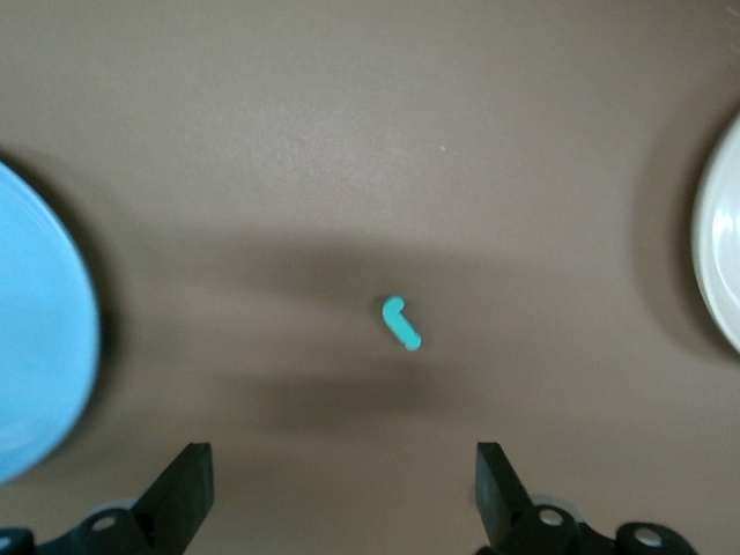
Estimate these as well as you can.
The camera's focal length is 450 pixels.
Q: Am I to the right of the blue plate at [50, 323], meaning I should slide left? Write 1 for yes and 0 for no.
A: 1
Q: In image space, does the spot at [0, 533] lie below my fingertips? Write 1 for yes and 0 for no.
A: 1
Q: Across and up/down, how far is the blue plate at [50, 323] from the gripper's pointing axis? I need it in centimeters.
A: Left 16.6 cm / up 3.3 cm
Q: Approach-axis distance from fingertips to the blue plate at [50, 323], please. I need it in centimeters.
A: About 8.0 cm
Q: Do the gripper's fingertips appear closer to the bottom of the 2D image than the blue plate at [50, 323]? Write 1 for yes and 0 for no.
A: 1
